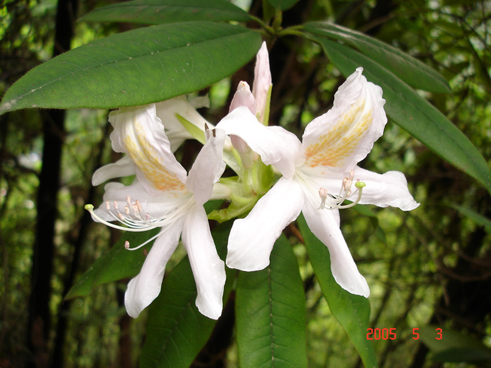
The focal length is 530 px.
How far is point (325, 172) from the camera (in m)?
0.181
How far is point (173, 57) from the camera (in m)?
0.168
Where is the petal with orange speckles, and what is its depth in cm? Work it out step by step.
Location: (346, 126)
Opposite edges: (315, 170), (374, 84)
Apparent span = √((374 − 315)² + (170 − 84)²) = 104 px
Real span ≈ 3.3 cm
Distance from the camera = focal length × real span / apparent span = 530 × 3.3 / 104 = 16.8 cm
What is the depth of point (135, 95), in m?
0.154
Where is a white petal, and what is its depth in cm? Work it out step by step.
Location: (204, 262)
Opposite edges: (194, 206), (215, 319)
Apparent span = √((215 − 194)² + (319 − 206)²) = 115 px
Real span ≈ 3.6 cm
Distance from the camera = focal length × real span / apparent span = 530 × 3.6 / 115 = 16.6 cm
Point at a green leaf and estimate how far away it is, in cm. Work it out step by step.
Location: (385, 56)
Opposite edges: (306, 23), (451, 89)
Apparent span = √((451 − 306)² + (89 − 23)²) = 159 px
Real span ≈ 6.2 cm
Distance from the camera = focal length × real span / apparent span = 530 × 6.2 / 159 = 20.7 cm
